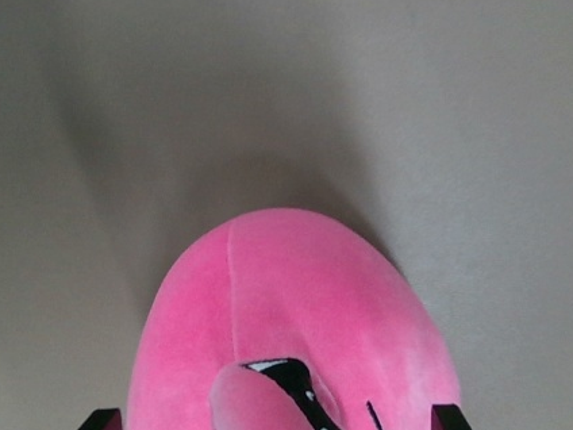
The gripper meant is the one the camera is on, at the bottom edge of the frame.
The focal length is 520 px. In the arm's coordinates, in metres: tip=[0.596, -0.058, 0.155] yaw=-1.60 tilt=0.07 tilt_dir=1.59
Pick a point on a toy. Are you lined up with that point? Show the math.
Toy: at (283, 304)
Going straight down, the gripper lands at: (278, 415)
Gap right in the image ≈ -0.004 m
Gap up in the image ≈ 0.024 m
Image right, in the arm's axes = (cos(yaw), sin(yaw)) = (cos(-1.60), sin(-1.60)) = (-0.029, -1.000)
Image up, in the arm's axes = (-sin(yaw), cos(yaw)) = (1.000, -0.029)
Move = gap right × image right + gap up × image up = -0.004 × (-0.029, -1.000) + 0.024 × (1.000, -0.029) = (0.024, 0.003) m
Target = tip + move = (0.596, -0.058) + (0.024, 0.003) = (0.620, -0.055) m
Length of the move = √(0.024² + 0.003²) = 0.024 m
Lined up (within 0.02 m)? 0.024 ≥ 0.02, so no
